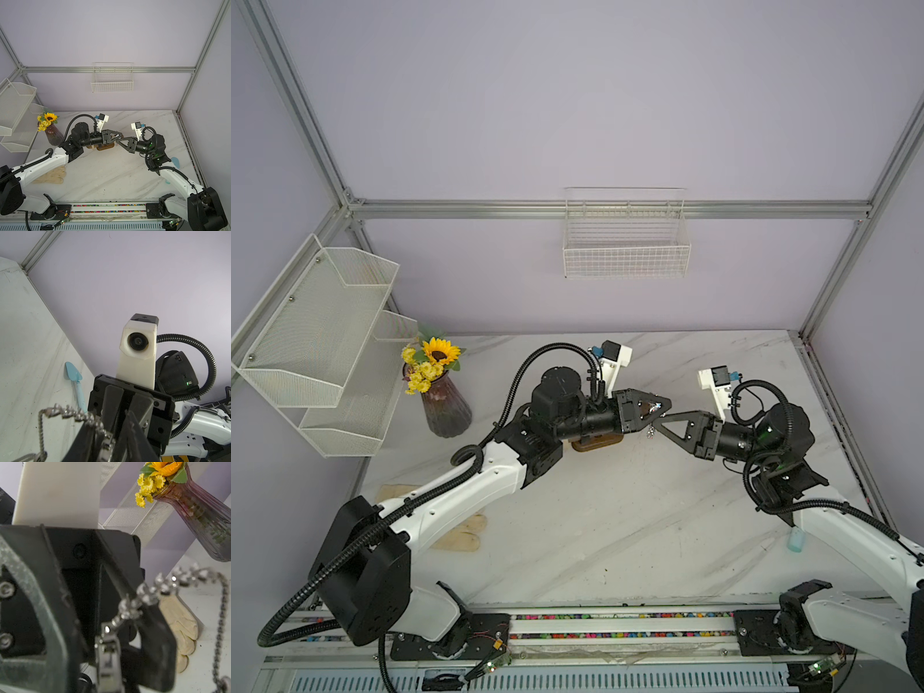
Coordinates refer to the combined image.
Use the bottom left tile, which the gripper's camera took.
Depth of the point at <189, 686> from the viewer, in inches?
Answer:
18.5in.
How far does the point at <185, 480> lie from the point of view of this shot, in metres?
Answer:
0.454m.
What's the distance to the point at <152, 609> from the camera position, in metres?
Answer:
0.082m.
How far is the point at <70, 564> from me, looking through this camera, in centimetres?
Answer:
13.5cm.
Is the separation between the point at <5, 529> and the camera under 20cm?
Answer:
Yes.
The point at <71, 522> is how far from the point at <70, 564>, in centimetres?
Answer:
2.6cm.
